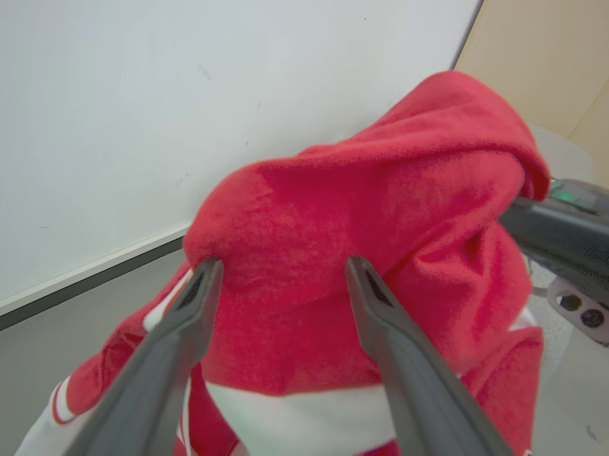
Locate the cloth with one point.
<353, 209>
